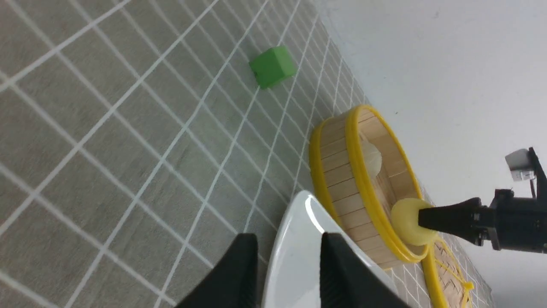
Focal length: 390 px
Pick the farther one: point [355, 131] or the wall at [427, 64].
The wall at [427, 64], I'd say.
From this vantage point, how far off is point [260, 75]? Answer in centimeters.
43.4 cm.
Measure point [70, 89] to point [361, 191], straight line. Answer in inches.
My estimate is 12.4 in.
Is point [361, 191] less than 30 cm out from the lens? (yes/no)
no
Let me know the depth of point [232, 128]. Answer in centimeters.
Roughly 35.6 cm.
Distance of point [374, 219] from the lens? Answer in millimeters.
Looks like 447 mm.
